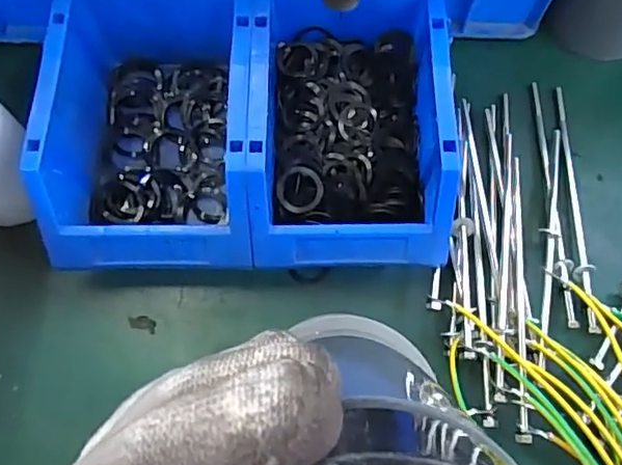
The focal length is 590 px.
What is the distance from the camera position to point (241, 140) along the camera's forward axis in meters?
0.29

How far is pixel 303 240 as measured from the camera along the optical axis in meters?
0.31

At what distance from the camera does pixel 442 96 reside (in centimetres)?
29.8

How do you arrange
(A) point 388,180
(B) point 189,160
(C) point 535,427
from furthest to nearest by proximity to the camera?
(B) point 189,160
(A) point 388,180
(C) point 535,427

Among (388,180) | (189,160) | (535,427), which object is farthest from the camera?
(189,160)

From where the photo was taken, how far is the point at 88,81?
1.146 feet

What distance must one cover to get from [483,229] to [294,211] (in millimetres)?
110

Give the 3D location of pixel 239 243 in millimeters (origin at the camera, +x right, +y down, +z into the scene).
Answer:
(-37, 6, 311)

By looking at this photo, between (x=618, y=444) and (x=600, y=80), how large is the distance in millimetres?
234

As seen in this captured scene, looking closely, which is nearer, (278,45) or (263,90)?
(263,90)

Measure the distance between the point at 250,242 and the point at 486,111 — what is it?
17.7 centimetres

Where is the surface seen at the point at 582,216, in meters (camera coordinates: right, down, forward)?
(0.163, -0.010, 0.342)

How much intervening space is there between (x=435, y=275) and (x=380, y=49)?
147 mm

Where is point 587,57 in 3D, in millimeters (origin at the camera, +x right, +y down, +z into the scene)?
(189, -120, 386)

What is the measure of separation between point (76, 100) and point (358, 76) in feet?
0.53

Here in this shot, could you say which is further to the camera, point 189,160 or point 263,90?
point 189,160

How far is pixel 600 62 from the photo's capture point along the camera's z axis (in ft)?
1.27

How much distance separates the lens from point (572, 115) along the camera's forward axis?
0.37 m

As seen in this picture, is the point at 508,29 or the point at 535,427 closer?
the point at 535,427

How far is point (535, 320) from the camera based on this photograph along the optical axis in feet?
1.02

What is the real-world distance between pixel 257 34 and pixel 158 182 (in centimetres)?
10.5

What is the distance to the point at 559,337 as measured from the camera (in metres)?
0.32

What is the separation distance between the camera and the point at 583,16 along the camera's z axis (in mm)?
366
